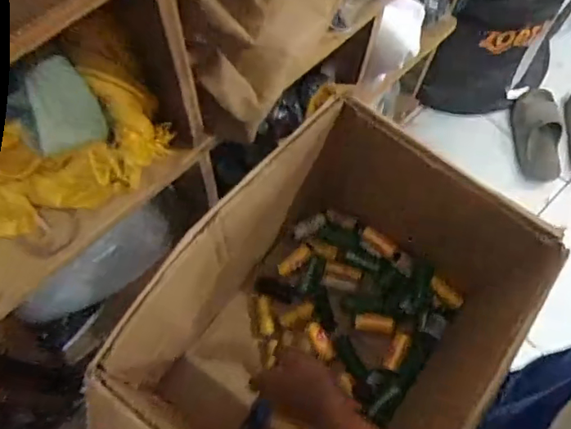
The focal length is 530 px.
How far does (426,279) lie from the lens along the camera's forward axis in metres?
0.741

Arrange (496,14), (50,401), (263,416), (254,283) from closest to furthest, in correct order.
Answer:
(263,416) → (254,283) → (50,401) → (496,14)

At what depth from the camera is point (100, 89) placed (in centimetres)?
52.5

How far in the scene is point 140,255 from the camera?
83.7cm

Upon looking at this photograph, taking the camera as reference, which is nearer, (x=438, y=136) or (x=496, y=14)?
(x=496, y=14)

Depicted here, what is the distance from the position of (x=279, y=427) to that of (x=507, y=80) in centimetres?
114.6

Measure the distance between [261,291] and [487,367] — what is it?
31.4 cm

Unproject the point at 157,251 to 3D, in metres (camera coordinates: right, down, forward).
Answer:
(-0.204, 0.059, 0.853)

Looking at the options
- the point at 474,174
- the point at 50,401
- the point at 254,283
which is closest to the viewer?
the point at 254,283

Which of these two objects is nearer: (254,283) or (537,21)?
(254,283)

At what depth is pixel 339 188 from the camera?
0.762 m

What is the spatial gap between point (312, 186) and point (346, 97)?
0.220 meters

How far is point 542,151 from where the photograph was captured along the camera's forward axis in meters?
1.405

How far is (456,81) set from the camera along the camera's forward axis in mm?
1431

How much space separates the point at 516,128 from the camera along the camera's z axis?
4.632 ft

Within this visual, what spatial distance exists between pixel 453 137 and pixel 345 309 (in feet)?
2.809

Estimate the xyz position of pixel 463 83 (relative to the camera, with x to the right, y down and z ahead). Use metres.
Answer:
(0.479, -0.351, 1.440)

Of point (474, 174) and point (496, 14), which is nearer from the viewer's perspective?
point (496, 14)

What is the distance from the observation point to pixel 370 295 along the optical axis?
29.07 inches

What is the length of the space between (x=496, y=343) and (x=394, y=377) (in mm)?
143

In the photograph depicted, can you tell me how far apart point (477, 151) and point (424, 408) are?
90.8cm

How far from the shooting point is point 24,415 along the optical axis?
2.641 feet

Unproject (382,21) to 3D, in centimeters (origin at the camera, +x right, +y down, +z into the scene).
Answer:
(14.9, -29.6, 82.2)
